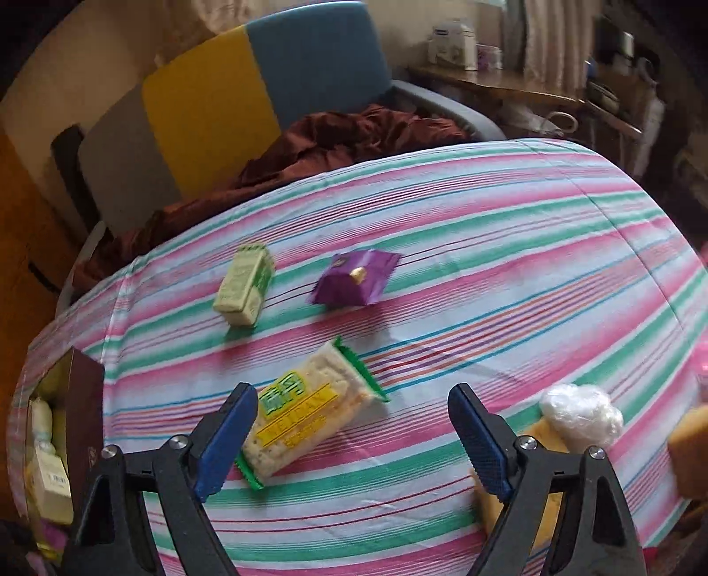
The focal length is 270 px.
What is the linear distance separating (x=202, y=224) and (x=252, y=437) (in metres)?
0.309

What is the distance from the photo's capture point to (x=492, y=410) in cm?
15.0

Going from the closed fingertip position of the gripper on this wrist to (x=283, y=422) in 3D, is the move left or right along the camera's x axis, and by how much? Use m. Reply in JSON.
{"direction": "left", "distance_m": 0.043}

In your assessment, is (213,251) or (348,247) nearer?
(348,247)

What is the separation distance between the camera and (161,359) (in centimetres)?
21.9

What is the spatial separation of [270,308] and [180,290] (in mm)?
132

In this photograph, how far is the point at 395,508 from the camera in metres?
0.129

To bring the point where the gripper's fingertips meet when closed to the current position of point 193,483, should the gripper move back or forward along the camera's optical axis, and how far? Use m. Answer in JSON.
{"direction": "back", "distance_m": 0.075}

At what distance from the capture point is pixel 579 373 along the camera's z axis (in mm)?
144

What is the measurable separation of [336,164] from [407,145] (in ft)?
0.479

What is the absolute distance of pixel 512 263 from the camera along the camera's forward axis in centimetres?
20.6

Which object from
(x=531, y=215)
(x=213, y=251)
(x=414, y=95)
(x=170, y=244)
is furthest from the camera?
(x=414, y=95)

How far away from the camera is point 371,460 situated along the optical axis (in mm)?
149

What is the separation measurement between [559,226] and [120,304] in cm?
56.8

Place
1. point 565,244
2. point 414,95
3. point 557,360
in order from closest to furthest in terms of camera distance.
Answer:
point 557,360 → point 565,244 → point 414,95

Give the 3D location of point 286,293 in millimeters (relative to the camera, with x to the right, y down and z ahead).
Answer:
(-57, -14, 232)

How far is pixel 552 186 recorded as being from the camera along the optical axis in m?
0.253

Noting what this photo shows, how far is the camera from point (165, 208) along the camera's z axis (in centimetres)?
33.8

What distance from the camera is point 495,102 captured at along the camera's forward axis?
0.516 m

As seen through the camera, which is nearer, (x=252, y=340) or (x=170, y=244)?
(x=252, y=340)

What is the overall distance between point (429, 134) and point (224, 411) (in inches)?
20.99

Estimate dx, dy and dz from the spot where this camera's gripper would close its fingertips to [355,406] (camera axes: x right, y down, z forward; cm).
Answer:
(0.1, 2.1, 2.7)

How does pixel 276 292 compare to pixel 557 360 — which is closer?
pixel 557 360

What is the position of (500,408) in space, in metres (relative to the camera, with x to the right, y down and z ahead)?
(0.096, 0.064, 0.149)

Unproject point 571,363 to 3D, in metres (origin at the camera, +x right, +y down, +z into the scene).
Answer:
(0.161, 0.040, 0.150)

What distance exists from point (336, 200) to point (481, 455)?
0.286 meters

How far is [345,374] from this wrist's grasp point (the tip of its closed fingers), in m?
0.037
